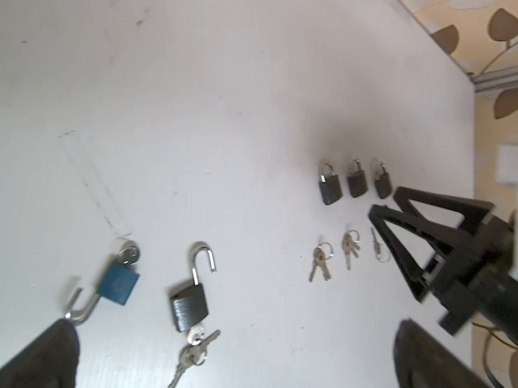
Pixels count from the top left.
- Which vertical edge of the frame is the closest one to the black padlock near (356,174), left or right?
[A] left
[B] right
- B
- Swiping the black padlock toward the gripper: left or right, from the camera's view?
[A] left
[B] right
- A
